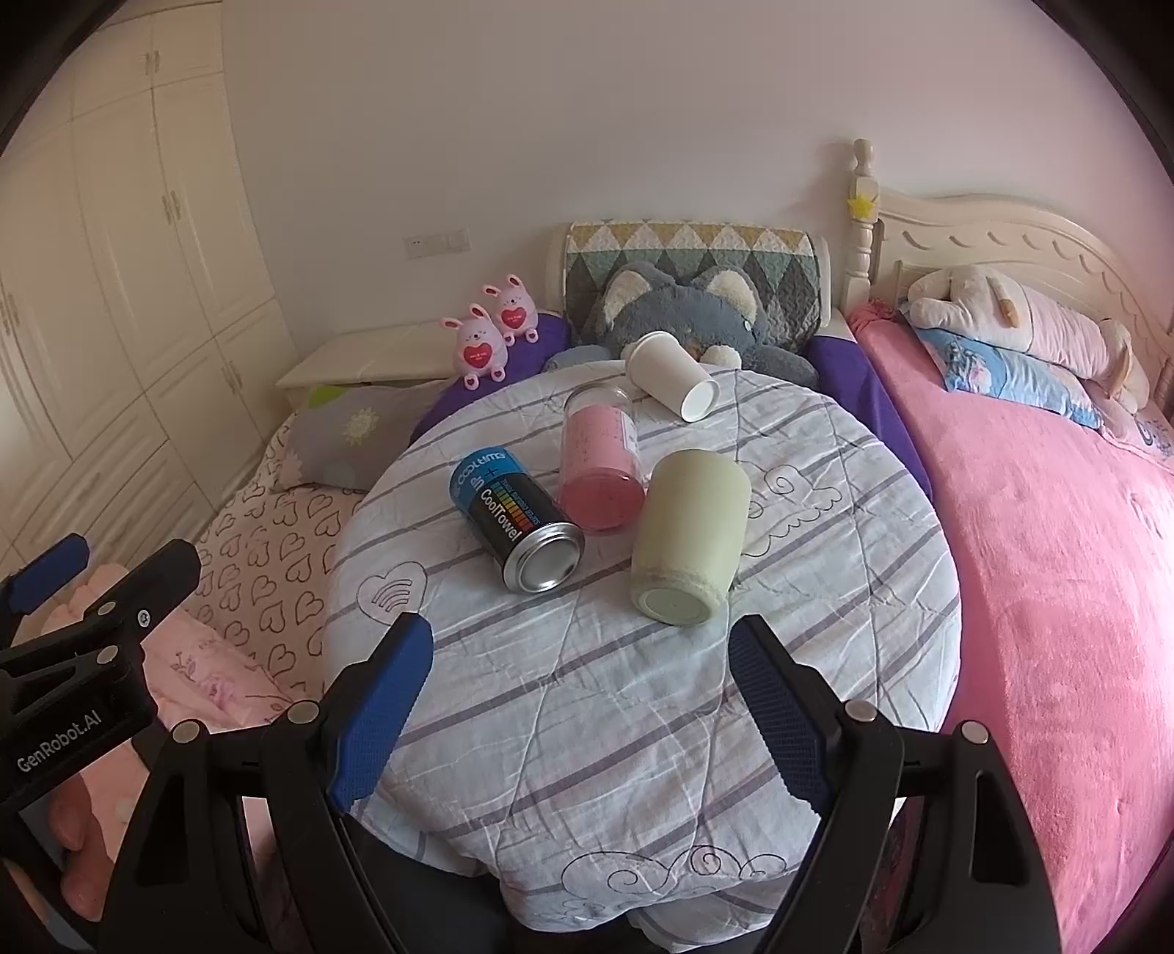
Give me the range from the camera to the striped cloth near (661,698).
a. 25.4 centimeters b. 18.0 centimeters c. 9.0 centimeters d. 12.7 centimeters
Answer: a
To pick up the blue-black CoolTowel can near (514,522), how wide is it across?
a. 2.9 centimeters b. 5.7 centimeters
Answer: b
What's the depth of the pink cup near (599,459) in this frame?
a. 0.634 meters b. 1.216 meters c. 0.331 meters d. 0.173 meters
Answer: c
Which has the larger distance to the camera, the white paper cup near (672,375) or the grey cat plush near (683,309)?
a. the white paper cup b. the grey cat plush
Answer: b
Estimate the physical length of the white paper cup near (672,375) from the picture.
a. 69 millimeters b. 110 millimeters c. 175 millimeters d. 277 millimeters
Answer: b
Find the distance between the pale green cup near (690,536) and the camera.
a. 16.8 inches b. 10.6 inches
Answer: b
